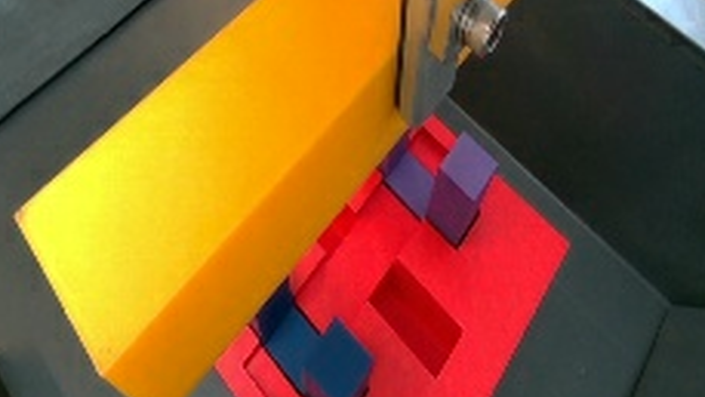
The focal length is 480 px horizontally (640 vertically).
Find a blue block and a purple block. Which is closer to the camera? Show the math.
Blue block: at (340, 370), depth ≈ 27.6 cm
Purple block: at (466, 170), depth ≈ 33.1 cm
Depths: 27.6 < 33.1
Answer: blue block
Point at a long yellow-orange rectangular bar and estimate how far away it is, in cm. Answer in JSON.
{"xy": [170, 232], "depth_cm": 9.7}
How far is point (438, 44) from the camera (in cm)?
11.1
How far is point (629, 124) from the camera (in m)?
0.360
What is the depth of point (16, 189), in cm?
43.7
